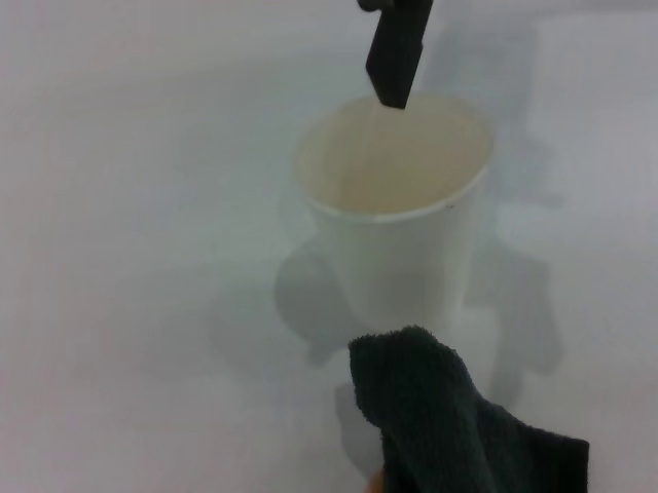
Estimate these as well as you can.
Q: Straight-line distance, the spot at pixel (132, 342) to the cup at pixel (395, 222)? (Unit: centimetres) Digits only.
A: 14.7
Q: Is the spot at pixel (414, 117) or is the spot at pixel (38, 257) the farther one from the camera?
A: spot at pixel (38, 257)
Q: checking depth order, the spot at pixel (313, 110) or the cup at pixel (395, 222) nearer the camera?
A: cup at pixel (395, 222)
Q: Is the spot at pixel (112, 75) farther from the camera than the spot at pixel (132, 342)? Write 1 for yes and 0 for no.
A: 1
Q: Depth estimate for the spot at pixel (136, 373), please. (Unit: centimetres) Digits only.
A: 27.1
